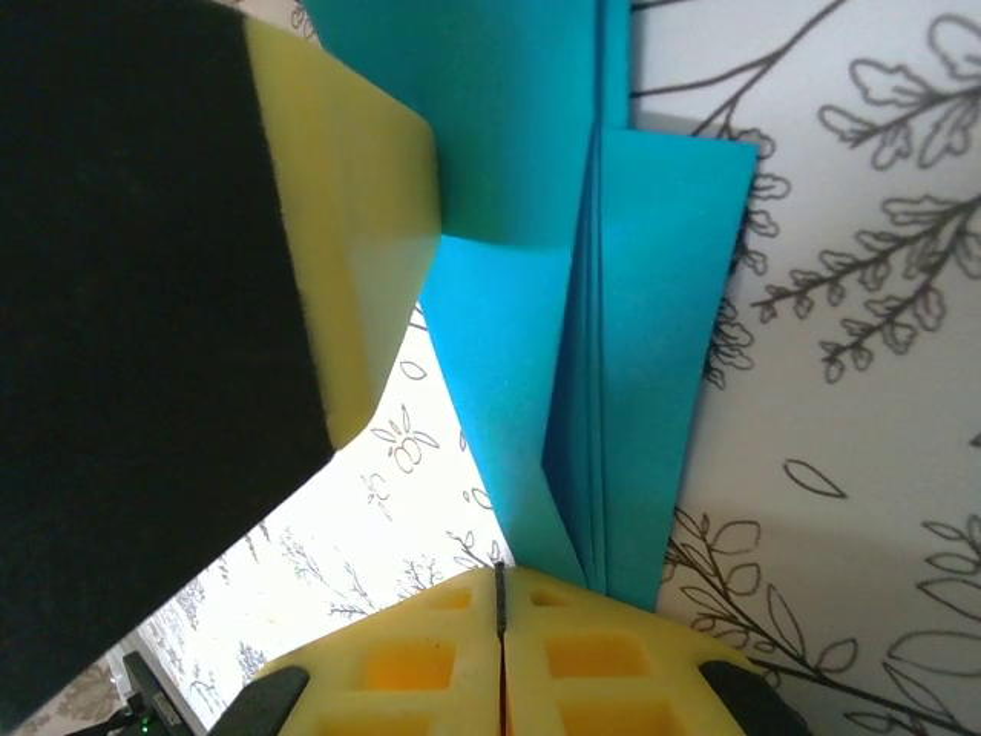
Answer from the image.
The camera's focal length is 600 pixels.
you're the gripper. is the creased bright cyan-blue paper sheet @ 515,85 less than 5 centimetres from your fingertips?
no

